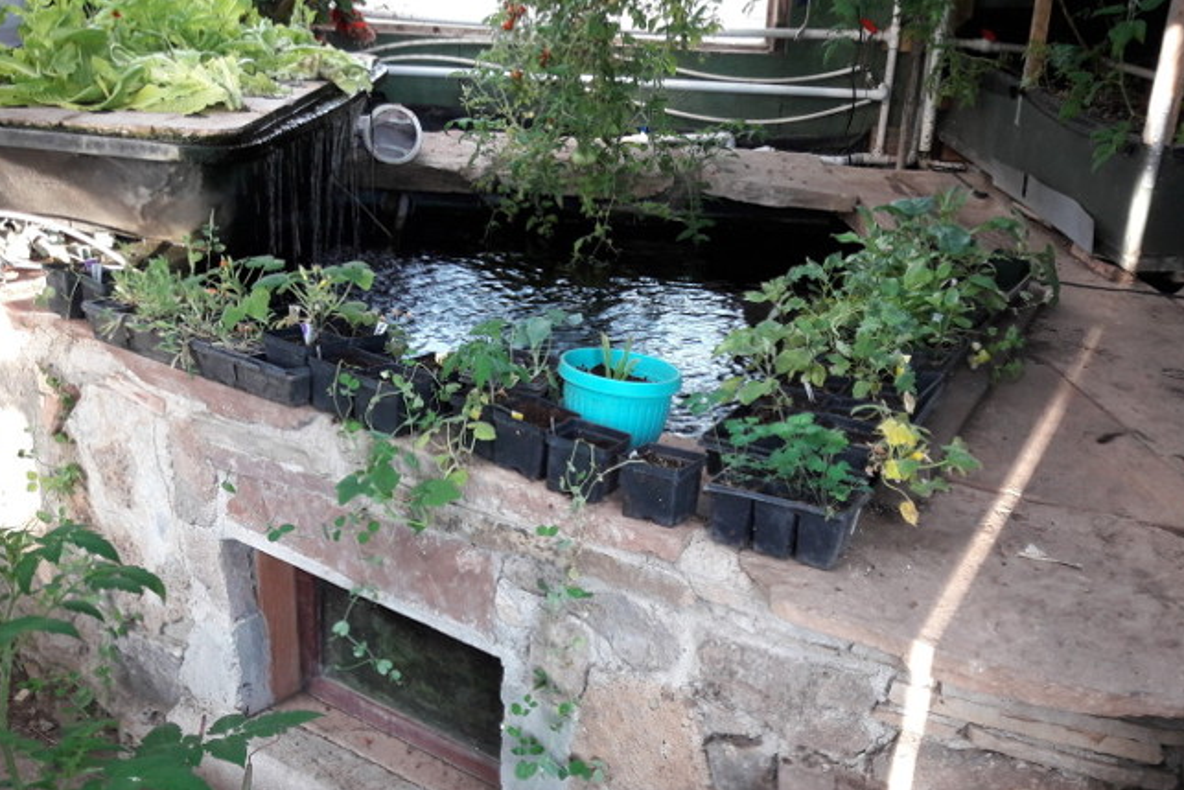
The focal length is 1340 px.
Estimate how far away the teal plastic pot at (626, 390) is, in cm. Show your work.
Endpoints: (561, 389), (679, 389)
Physical size ≈ 20.1 cm
Size in pixels = 679 - 561 = 118 px
Depth = focal length × physical size / size in pixels = 1340 × 20.1 / 118 = 228.3 cm
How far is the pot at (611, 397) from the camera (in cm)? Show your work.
Endpoints: (560, 387), (680, 387)
Physical size ≈ 20.3 cm
Size in pixels = 680 - 560 = 120 px
Depth = focal length × physical size / size in pixels = 1340 × 20.3 / 120 = 226.7 cm
